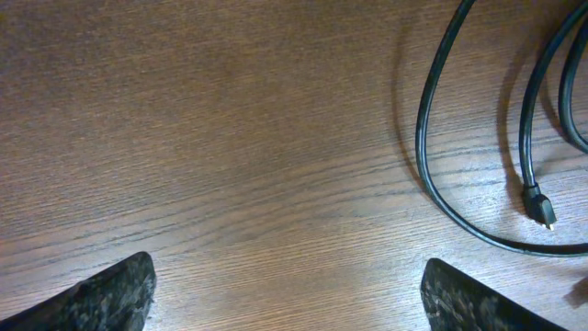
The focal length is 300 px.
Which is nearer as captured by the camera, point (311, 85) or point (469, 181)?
point (311, 85)

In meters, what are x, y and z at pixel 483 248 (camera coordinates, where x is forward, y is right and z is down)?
(0.206, 0.132, 0.057)

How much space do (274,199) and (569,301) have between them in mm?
239

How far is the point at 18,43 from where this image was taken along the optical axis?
0.150m

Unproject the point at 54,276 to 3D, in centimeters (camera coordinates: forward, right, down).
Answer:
(18.3, -14.9, 6.8)

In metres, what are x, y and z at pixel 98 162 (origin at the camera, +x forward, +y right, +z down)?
(0.168, -0.111, -0.002)

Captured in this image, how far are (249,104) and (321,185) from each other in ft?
0.210

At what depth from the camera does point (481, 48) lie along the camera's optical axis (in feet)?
0.559

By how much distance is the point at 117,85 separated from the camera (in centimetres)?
15.9

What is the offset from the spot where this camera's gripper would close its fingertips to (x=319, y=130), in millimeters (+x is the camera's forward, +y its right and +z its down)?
(79, 15, -55)

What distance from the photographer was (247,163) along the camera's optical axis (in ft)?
0.576

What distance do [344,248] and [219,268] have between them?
0.269 feet

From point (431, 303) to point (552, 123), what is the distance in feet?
0.550

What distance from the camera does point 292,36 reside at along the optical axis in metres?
0.160

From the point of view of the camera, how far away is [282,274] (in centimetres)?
19.7

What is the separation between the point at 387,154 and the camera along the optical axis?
18.1 centimetres

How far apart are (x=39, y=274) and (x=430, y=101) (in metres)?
0.256

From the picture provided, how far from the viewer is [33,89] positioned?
0.510 ft

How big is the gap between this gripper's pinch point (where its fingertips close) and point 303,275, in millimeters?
110

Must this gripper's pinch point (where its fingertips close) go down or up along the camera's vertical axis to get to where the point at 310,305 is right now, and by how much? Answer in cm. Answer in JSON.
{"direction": "down", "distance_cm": 6.2}

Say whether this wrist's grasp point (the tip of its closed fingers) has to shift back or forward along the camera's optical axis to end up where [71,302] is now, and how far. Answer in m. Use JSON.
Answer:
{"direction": "back", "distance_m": 0.034}

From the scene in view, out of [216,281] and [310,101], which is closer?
[310,101]

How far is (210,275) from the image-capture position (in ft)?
0.631

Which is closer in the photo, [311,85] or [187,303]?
[311,85]

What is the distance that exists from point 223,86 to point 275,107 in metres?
0.030
